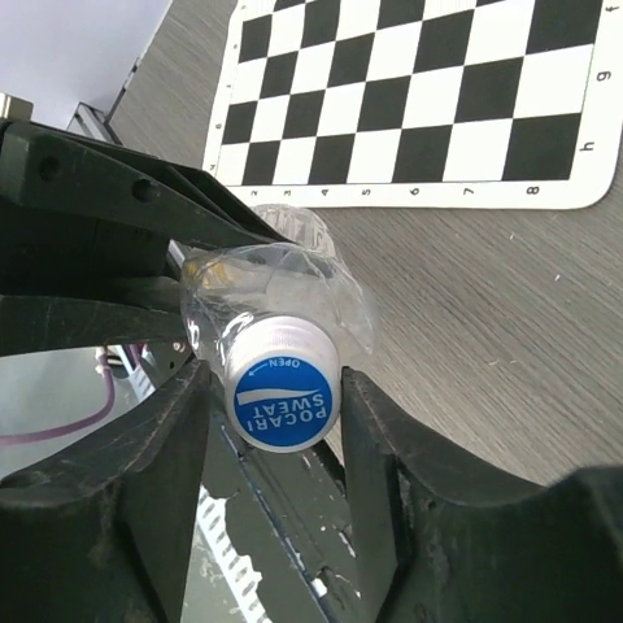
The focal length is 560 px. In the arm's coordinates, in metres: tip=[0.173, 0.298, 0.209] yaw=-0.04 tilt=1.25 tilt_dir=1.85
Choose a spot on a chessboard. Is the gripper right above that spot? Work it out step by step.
Chessboard: pixel (400, 103)
Where the gripper would land: (271, 376)
Offset right in the picture ≈ -0.061 m (as if seen from straight overhead; perspective puts the point's pixel right of the landing spot)
Offset up in the picture ≈ 0.205 m
Picture right, in the arm's axes = (cos(yaw), sin(yaw)) = (cos(-0.04), sin(-0.04)) = (0.999, -0.040)
Picture up, in the arm's axes = (-sin(yaw), cos(yaw)) = (0.040, 0.999)
Move = offset right × picture right + offset up × picture up = -0.061 × (0.999, -0.040) + 0.205 × (0.040, 0.999) = (-0.053, 0.207) m
Target = tip + move = (0.173, 0.298) + (-0.053, 0.207) = (0.120, 0.505) m
Length of the move = √((-0.053)² + 0.207²) = 0.214 m
Lined up (within 0.02 m)? 0.214 ≥ 0.02, so no
